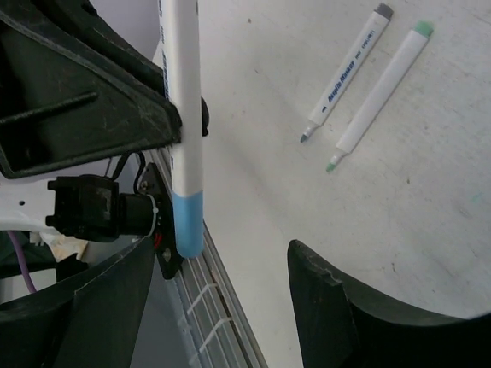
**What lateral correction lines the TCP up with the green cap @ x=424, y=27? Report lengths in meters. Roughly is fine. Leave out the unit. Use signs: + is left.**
-0.12

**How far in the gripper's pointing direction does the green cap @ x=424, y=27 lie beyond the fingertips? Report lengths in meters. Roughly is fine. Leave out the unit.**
0.14

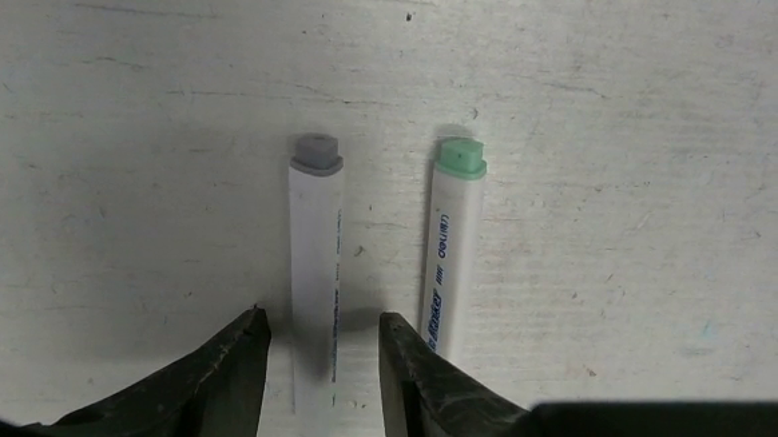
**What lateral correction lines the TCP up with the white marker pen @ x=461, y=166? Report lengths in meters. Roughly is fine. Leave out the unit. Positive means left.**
-0.03

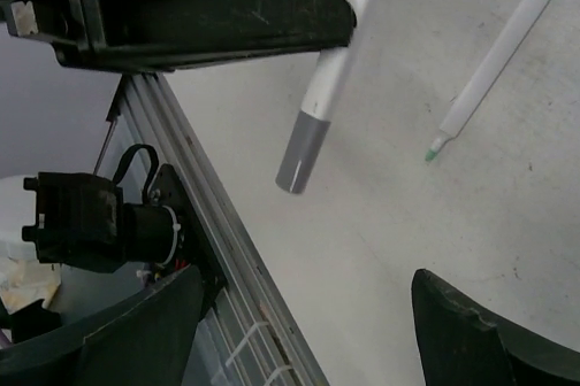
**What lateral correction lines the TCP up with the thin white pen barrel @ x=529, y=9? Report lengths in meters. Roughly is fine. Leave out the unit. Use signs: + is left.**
-0.12

